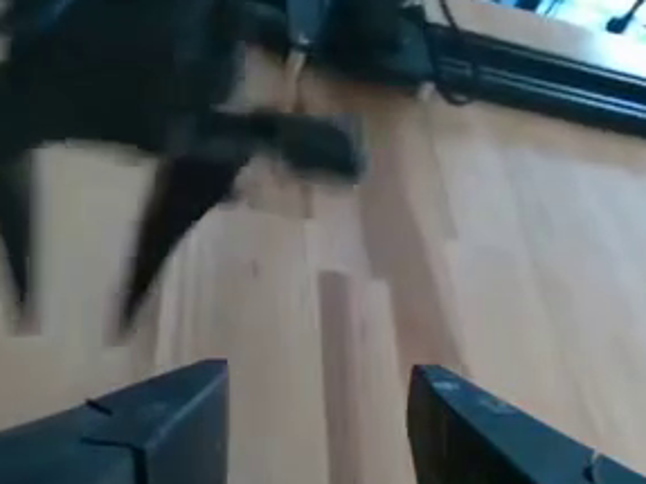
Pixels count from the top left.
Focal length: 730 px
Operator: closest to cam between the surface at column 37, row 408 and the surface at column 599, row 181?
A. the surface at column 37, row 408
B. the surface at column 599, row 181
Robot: A. the surface at column 37, row 408
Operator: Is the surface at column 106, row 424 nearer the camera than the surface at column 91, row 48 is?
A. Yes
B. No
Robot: A. Yes
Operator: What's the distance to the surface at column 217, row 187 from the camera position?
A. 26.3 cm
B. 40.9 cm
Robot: A. 26.3 cm
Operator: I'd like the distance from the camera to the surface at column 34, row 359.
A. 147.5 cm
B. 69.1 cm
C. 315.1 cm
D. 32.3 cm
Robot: D. 32.3 cm
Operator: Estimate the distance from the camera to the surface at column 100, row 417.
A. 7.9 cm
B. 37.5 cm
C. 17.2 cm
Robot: A. 7.9 cm
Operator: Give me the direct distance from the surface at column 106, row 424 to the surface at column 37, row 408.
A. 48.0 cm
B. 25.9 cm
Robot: B. 25.9 cm
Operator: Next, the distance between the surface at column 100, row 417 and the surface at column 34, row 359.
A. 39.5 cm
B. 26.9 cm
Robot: B. 26.9 cm
